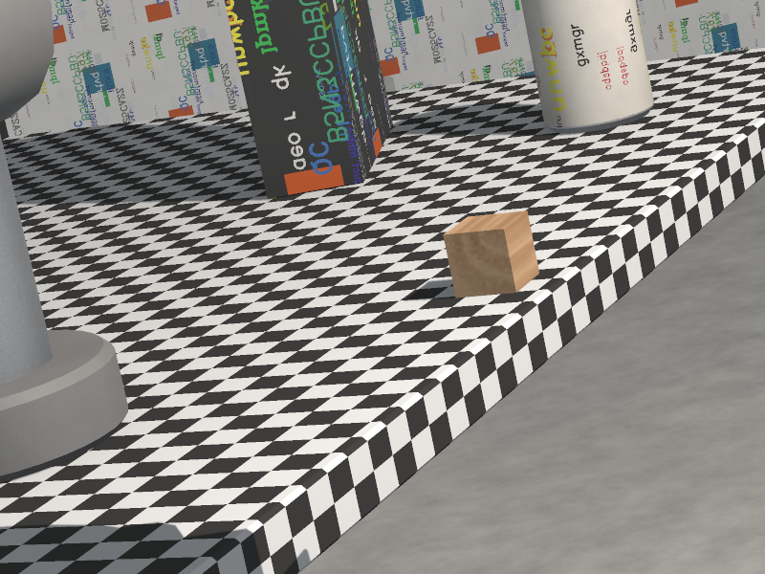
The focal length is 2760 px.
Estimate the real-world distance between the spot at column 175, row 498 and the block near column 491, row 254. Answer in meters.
0.26
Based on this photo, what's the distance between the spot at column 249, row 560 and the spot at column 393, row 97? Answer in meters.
0.88
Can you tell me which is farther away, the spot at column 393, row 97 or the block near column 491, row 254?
spot at column 393, row 97
